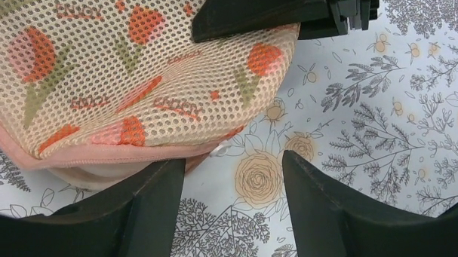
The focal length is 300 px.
the fern-printed table cover at pixel column 379, row 105 left-right relation to gripper: right
sensor-to-fern-printed table cover at pixel column 379, row 105 distance: 276 mm
